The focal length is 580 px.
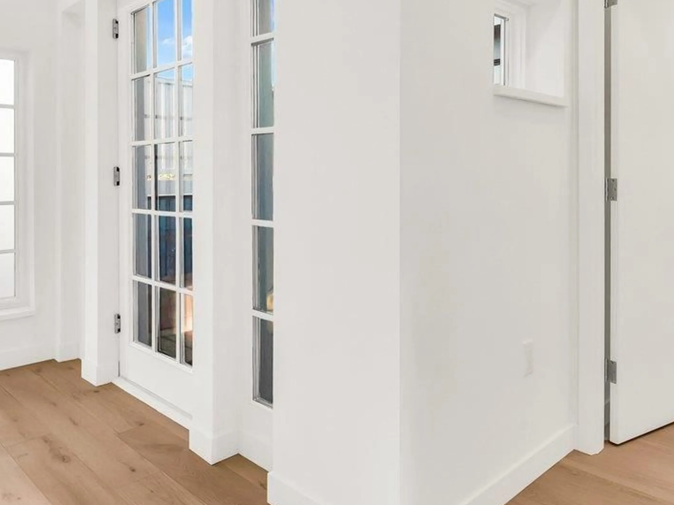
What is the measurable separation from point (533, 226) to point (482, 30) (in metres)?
0.74

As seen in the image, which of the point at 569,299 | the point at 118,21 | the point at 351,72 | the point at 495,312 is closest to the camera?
the point at 351,72

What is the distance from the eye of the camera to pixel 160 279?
110 inches

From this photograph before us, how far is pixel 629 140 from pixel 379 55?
1.35m

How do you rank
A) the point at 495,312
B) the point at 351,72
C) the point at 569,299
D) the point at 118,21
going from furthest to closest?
the point at 118,21, the point at 569,299, the point at 495,312, the point at 351,72

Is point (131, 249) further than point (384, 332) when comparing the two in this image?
Yes

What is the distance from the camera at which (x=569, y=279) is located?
95.5 inches

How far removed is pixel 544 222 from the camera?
2.23 meters

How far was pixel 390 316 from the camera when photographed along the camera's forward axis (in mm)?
1644

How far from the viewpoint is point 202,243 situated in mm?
2262

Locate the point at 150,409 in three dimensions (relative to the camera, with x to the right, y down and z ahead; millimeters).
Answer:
(-884, 729, 2789)

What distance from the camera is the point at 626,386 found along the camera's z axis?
2549 millimetres

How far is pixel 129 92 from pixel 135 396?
1539 millimetres

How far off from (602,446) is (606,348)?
1.26ft

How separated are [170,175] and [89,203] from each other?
65 centimetres

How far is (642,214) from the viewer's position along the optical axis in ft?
8.20

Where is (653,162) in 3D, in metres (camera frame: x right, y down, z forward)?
(1.33, -0.39, 2.52)

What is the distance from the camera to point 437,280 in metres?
1.73

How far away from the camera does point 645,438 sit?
2634 mm

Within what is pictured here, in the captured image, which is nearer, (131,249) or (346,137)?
(346,137)

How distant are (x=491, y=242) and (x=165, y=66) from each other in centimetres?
169

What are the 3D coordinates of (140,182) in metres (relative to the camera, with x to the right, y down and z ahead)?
(-1.01, -0.36, 2.88)

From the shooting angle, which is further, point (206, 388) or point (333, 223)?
point (206, 388)
